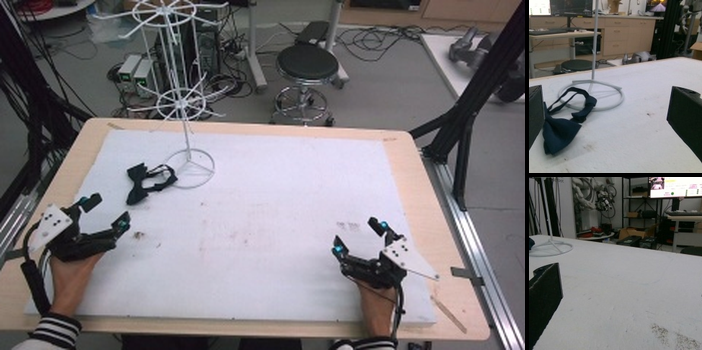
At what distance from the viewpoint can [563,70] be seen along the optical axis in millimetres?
1234

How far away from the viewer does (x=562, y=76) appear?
411 mm

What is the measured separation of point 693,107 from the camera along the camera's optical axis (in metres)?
0.08

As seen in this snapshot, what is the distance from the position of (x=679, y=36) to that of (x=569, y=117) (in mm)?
4054

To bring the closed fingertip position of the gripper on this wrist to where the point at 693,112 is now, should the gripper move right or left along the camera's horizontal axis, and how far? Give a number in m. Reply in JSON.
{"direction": "right", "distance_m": 0.047}

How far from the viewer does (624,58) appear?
2994 millimetres

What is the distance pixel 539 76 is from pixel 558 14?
0.88 metres

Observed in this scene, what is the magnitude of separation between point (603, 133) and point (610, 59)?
3.03 m

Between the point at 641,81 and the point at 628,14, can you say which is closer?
the point at 641,81

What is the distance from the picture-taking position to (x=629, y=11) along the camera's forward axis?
11.077 ft

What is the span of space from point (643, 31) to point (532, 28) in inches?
89.39

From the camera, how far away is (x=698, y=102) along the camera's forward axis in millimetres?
81

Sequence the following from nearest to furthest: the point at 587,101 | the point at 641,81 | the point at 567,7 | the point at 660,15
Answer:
the point at 587,101
the point at 641,81
the point at 567,7
the point at 660,15

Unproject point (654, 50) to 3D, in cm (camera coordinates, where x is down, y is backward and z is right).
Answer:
(-83.6, -385.1, 87.9)

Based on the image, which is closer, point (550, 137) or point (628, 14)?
point (550, 137)

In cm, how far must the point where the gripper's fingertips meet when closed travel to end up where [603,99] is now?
20.3

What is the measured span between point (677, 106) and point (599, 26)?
2922 millimetres

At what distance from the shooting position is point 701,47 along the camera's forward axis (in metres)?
2.20

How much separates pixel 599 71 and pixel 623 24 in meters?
2.88

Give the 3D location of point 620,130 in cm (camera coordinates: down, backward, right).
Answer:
(6.4, -23.5, 0.6)

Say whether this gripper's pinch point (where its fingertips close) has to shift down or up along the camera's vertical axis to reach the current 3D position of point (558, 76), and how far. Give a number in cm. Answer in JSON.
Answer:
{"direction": "up", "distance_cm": 3.7}

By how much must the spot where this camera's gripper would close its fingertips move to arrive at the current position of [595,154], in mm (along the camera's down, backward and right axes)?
(75, -73, -16)

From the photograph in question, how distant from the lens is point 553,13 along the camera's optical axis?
164.6 cm

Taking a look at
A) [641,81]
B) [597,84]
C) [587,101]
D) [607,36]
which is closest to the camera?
[587,101]

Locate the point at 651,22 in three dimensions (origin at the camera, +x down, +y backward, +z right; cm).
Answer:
(-138.8, -352.0, 76.2)

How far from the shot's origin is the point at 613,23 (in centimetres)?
293.8

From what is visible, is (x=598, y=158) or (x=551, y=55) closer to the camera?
(x=598, y=158)
